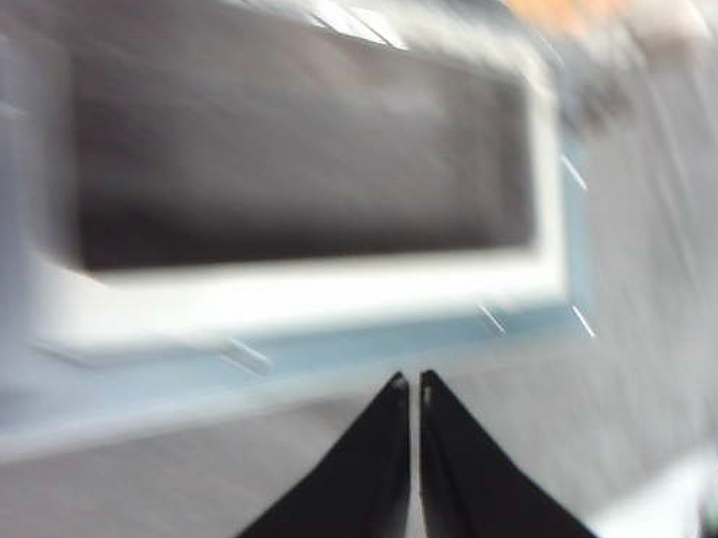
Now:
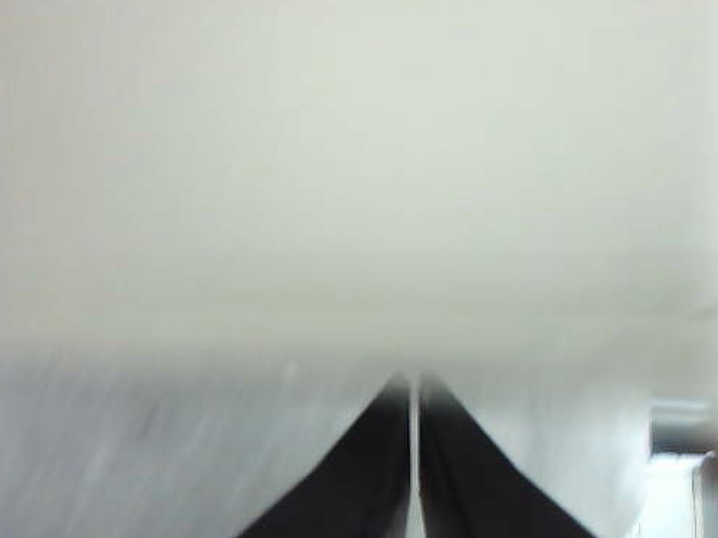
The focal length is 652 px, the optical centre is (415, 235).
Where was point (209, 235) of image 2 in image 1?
out of view
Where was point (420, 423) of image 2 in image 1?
on the gripper
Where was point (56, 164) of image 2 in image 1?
out of view
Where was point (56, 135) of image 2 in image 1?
out of view
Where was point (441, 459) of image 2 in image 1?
on the gripper
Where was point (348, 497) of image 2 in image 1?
on the gripper
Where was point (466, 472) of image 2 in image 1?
on the gripper
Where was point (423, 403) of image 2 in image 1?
on the gripper
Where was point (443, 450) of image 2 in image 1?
on the gripper
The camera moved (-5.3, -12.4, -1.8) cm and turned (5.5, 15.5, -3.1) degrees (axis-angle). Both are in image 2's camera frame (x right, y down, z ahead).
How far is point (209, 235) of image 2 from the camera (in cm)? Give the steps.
In image 1: out of view, so can't triangulate
Depth ≈ 24.2 cm
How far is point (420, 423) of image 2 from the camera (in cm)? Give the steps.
In image 1: it moves with the camera, so can't triangulate
Depth ≈ 10.4 cm
